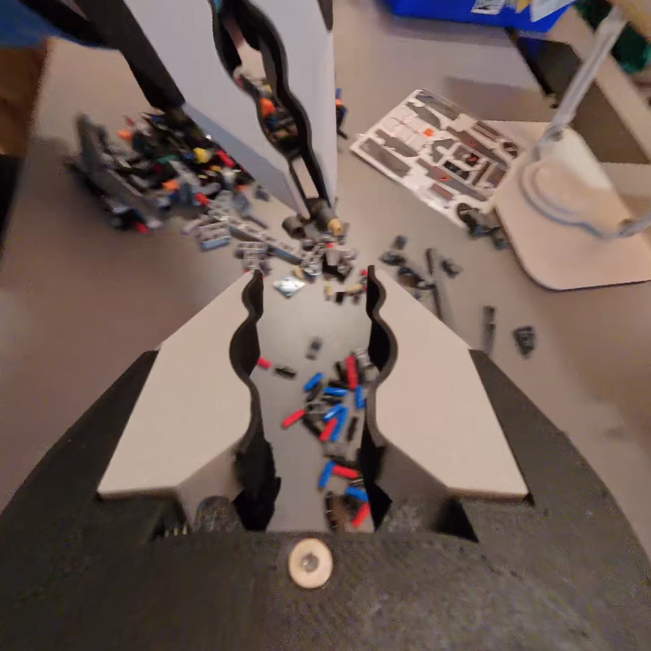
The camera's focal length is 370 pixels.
> Looking at this photo, what's the depth of pixel x=476, y=125? Use a full sentence.
The estimated depth of pixel x=476, y=125 from the camera is 0.421 m.
> Depth to the sticker sheet at x=437, y=153, please. Use a full sentence.
In this image, the depth of the sticker sheet at x=437, y=153 is roughly 0.393 m.
> Pixel x=124, y=336 farther than pixel x=45, y=497 by? Use a full sentence.
Taking pixel x=45, y=497 as the reference, pixel x=124, y=336 is farther away by 0.189 m.
> When you look at this picture and think about how far things are from the camera, which would you say is nearer, pixel x=367, y=219 or pixel x=585, y=467? Use a full sentence.
Looking at pixel x=367, y=219 and pixel x=585, y=467, what sits nearer the lens is pixel x=585, y=467.
> In this picture, how far from the camera is pixel x=96, y=315? Use a full sentence.
The scene depth at pixel x=96, y=315 is 0.251 m.
> how far is it the sticker sheet at x=437, y=153 to pixel x=124, y=336
Use a full sentence.
The segment joining the sticker sheet at x=437, y=153 and pixel x=124, y=336 has a length of 0.353 m.
